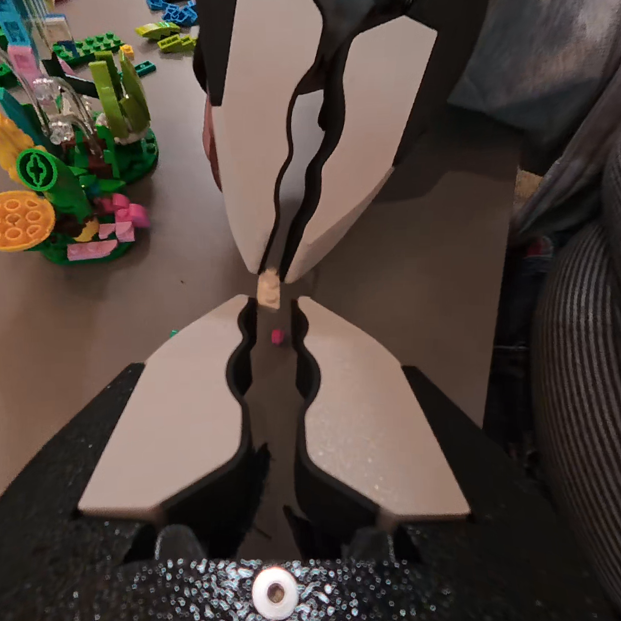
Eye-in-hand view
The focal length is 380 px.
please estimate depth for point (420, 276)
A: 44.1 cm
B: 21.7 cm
B: 21.7 cm
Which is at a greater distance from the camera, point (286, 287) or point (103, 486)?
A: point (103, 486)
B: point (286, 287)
B: point (286, 287)
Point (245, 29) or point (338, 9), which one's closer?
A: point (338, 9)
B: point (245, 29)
B: point (245, 29)
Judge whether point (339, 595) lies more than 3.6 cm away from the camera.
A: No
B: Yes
B: Yes
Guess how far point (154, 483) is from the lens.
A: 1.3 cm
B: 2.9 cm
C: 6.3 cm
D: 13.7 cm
C: 6.3 cm
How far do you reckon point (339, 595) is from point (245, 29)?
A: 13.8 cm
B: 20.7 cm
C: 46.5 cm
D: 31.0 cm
A: 13.8 cm
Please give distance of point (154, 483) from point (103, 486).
0.9 cm
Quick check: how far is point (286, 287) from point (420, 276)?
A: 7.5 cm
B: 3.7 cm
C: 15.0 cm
A: 7.5 cm
